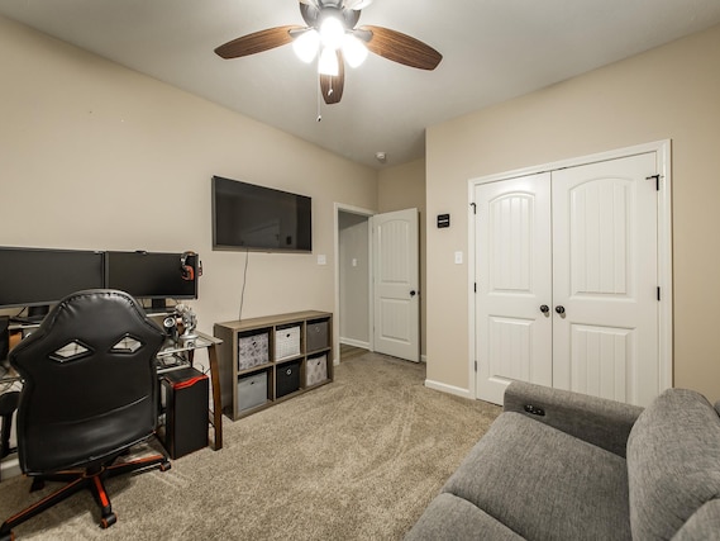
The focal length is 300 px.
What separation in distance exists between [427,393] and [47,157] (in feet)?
11.4

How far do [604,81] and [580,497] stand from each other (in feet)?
8.80

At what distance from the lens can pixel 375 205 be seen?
176 inches

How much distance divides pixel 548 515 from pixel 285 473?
143 centimetres

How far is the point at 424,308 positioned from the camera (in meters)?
3.99

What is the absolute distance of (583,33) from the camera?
189 cm

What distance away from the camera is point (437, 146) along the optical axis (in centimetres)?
308

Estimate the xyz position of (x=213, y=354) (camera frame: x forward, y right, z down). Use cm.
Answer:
(209, -101, 58)

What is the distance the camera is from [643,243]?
6.78ft

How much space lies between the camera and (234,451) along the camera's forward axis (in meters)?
2.05

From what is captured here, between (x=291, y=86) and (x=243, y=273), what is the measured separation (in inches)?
67.2

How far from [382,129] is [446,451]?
2.99 metres

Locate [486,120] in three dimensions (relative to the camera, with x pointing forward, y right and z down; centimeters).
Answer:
(277, 118, -138)

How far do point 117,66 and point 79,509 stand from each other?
2.84 m

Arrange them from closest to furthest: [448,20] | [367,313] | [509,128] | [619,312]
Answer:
[448,20] → [619,312] → [509,128] → [367,313]

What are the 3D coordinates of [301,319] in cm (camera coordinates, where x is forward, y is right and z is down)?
(298, -57, 49)

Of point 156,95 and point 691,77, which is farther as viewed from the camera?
point 156,95

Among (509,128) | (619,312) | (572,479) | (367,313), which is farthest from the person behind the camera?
(367,313)

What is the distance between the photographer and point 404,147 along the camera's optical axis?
12.1 ft

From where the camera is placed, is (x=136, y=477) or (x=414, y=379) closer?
(x=136, y=477)

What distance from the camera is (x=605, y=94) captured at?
2.20m

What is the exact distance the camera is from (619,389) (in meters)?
2.16

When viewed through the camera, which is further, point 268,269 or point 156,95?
point 268,269
